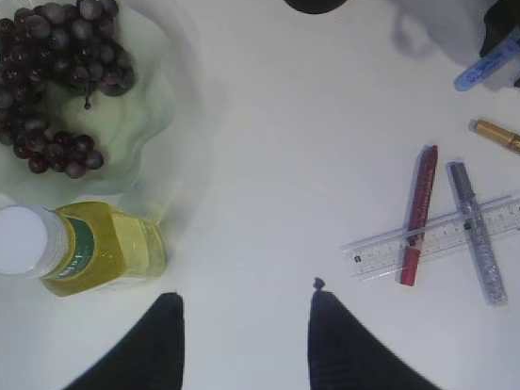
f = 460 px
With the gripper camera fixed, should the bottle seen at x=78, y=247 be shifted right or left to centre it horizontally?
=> right
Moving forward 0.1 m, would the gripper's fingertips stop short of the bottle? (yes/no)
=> yes
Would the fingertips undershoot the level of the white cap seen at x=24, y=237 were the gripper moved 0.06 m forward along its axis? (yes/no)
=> yes
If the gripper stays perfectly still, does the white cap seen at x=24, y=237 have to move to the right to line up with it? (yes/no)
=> yes
